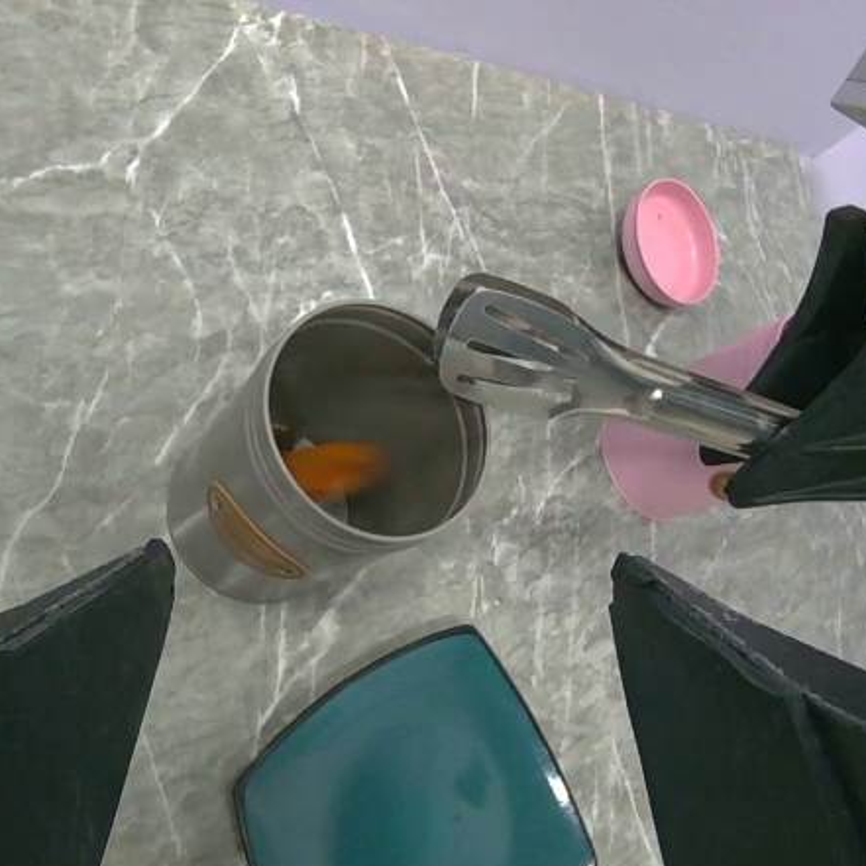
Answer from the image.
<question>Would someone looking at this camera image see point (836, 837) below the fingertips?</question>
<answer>yes</answer>
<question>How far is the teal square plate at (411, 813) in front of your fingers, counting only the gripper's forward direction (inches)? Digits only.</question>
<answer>1.7</answer>
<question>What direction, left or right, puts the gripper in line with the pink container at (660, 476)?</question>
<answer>right</answer>
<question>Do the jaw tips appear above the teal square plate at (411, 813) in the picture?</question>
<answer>yes</answer>
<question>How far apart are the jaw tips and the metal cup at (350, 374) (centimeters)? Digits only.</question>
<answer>23.8</answer>
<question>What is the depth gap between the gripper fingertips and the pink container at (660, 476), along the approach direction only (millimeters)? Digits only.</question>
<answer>277</answer>
